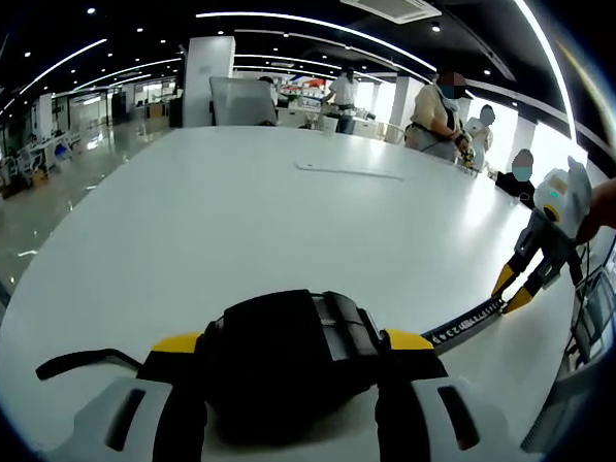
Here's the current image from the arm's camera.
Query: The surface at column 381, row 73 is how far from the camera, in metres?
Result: Approximately 4.881 m.
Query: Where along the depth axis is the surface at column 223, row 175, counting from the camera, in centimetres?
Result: Approximately 38.4 cm.
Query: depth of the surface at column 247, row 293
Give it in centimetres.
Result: Approximately 17.9 cm.
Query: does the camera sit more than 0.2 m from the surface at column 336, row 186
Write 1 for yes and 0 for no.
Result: 1
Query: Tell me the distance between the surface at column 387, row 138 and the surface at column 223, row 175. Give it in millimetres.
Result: Approximately 5331 mm.
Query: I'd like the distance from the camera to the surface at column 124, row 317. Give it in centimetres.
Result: Approximately 12.4 cm.
